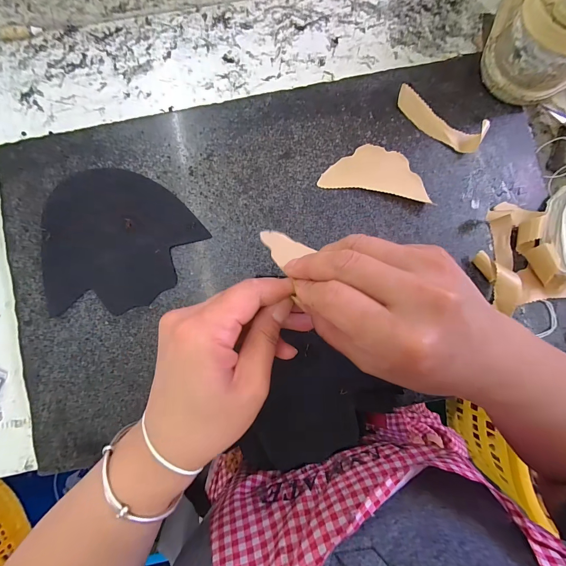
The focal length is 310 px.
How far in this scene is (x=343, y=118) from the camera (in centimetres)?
37.5

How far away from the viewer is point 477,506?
212 millimetres

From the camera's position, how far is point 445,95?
1.261 ft

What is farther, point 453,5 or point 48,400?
point 453,5

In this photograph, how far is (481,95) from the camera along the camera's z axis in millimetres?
386

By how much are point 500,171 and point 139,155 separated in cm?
43.5

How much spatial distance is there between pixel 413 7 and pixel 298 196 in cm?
31.2

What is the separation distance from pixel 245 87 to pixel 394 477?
44.6 centimetres

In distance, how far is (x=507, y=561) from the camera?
0.572 feet

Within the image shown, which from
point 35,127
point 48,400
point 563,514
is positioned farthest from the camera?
point 35,127

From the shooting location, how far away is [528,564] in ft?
0.574

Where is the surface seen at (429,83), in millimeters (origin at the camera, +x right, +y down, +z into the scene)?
(182, -248, 383)

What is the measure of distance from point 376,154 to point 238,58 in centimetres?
22.2

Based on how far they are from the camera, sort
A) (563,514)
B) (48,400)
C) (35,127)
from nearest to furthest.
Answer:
(563,514) → (48,400) → (35,127)

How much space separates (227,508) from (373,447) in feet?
0.424

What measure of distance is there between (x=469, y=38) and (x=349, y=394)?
1.588 ft

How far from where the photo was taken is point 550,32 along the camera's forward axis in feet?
1.008

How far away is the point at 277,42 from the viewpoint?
1.331 ft

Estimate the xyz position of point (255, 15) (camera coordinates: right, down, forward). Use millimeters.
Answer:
(-36, -354, 408)

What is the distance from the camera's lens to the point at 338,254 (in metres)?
0.169

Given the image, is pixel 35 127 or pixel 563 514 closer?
pixel 563 514

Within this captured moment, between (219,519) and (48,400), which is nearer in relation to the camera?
(219,519)

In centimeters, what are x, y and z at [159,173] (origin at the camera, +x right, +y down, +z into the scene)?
(-14.5, -12.9, 36.2)
